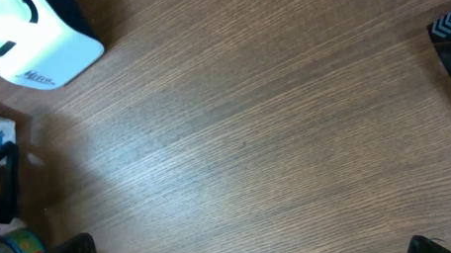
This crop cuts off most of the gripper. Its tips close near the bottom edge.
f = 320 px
**Tell me how far into the scene the can at (9,251) sits, measured from the camera. [inches]**
14

**need the TCP aimed at the can at (9,251), camera frame up or down?**
down

**To center the gripper on the can at (9,251), go left or right?**
left

